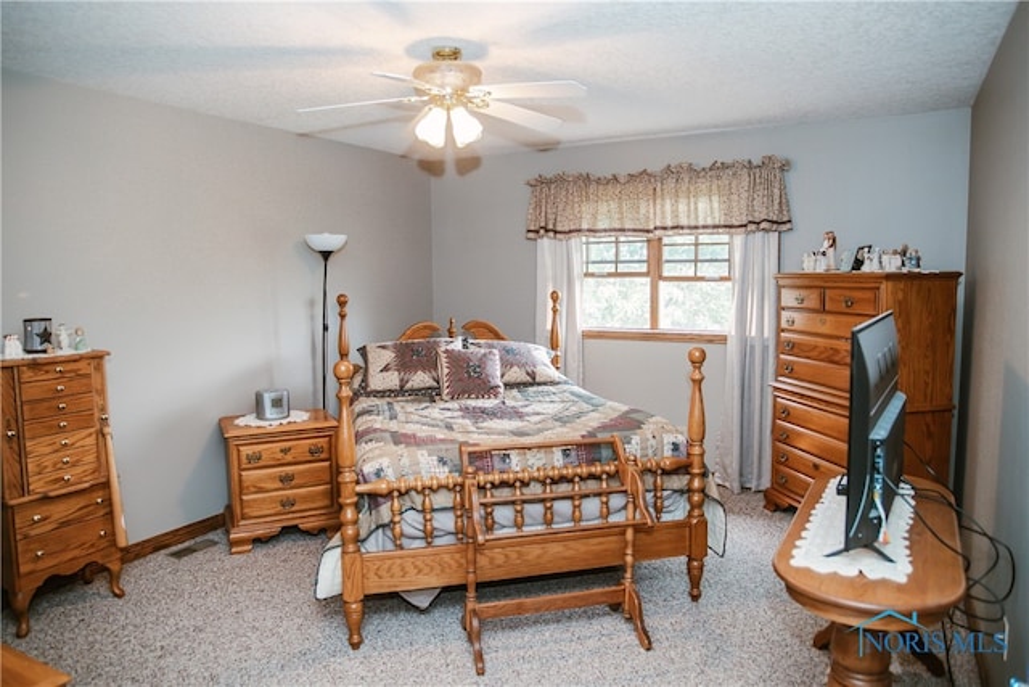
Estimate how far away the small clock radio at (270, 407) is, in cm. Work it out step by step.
Edge pixels: (255, 405), (289, 405)
Actual span ≈ 19.1 cm
Span in the image = 289 - 255 = 34 px
Focal length ≈ 710 px
Depth = focal length × actual span / span in the image = 710 × 19.1 / 34 = 398.9 cm
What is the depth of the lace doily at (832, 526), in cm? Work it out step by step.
Edge pixels: (790, 559), (911, 558)
Actual span ≈ 30.6 cm
Span in the image = √((911 - 790)² + (559 - 558)²) = 121 px
Depth = focal length × actual span / span in the image = 710 × 30.6 / 121 = 179.6 cm
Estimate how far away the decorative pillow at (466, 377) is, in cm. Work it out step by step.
Edge pixels: (439, 374), (501, 374)
Actual span ≈ 36.3 cm
Span in the image = 501 - 439 = 62 px
Depth = focal length × actual span / span in the image = 710 × 36.3 / 62 = 415.7 cm
